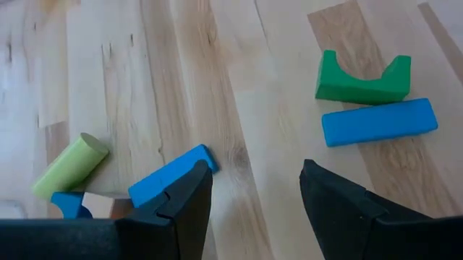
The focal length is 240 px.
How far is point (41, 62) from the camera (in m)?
0.273
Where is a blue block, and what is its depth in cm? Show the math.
Position in the image: (404, 118)
Endpoints: (324, 131), (433, 114)
Apparent size = √((433 - 324)² + (131 - 114)²) = 110 px
Actual size ≈ 7.7 cm
Distance from the camera = focal length × actual size / apparent size = 240 × 7.7 / 110 = 16.8 cm
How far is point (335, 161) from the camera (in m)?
0.187
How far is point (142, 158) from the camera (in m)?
0.219
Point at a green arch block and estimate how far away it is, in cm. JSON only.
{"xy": [340, 87], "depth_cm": 17.3}
